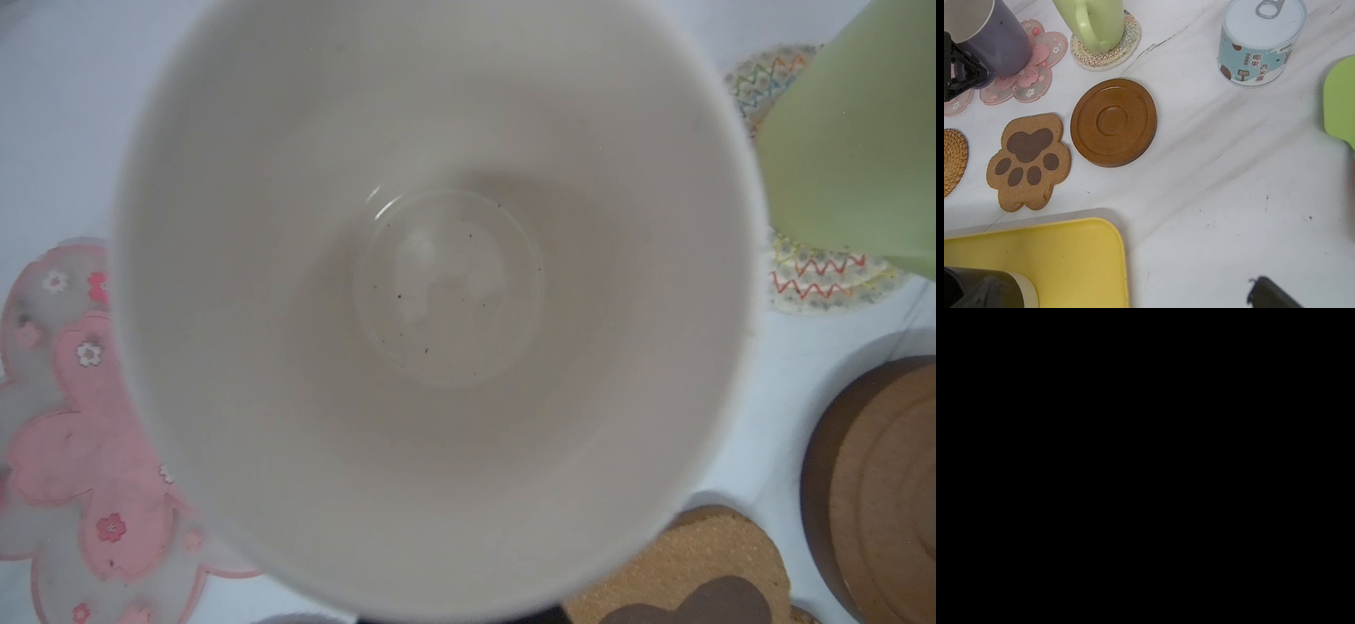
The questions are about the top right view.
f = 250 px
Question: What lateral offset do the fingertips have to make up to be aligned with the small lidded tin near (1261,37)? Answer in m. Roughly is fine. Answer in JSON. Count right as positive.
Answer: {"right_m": 0.13}

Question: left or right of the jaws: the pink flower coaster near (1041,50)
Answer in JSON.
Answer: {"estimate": "left"}

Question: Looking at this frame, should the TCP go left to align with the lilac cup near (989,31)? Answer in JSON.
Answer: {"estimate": true}

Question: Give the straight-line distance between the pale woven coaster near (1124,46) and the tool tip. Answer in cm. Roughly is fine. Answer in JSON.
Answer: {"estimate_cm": 31}

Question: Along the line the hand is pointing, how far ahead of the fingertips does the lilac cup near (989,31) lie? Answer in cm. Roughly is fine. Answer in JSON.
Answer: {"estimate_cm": 28}

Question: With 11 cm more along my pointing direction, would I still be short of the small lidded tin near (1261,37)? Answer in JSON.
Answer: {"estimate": true}

